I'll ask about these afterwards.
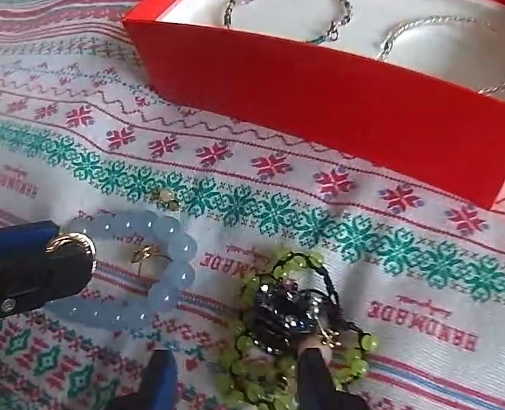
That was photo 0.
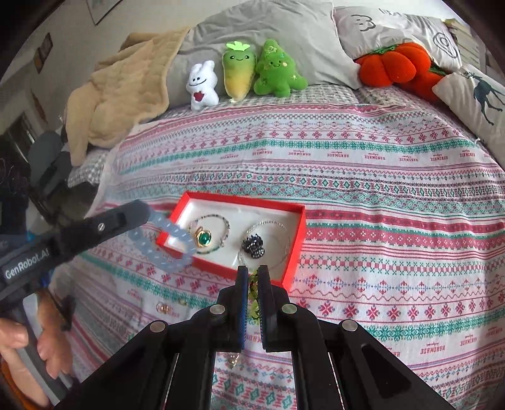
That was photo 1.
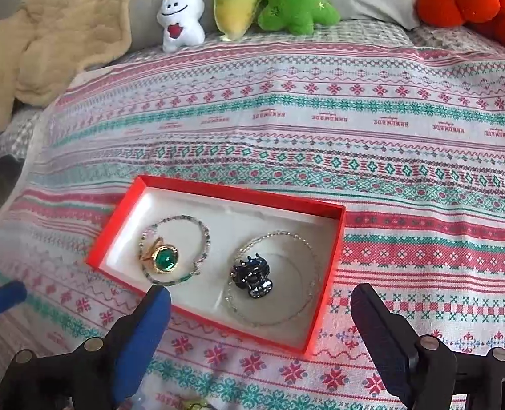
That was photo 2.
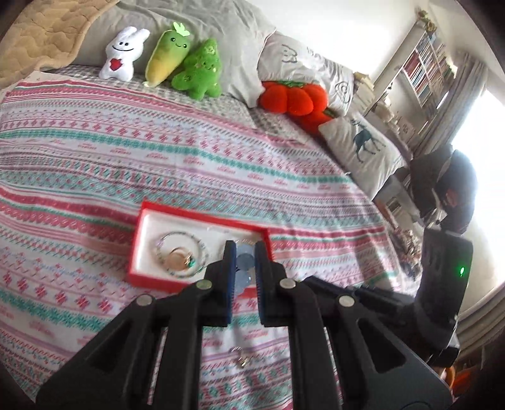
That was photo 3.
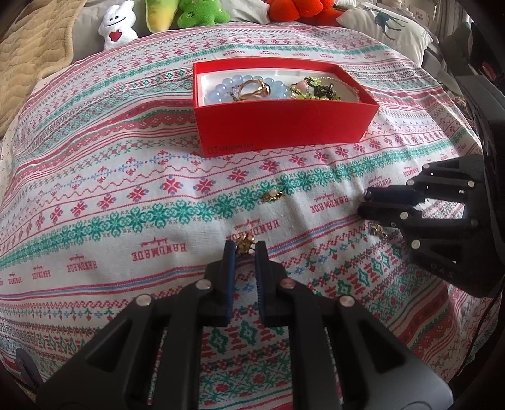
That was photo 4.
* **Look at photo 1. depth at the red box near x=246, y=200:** 0.243 m
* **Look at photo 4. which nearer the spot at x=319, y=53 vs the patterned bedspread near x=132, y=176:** the patterned bedspread near x=132, y=176
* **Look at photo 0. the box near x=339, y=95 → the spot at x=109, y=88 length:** 0.135 m
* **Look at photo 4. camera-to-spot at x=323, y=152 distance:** 0.178 m
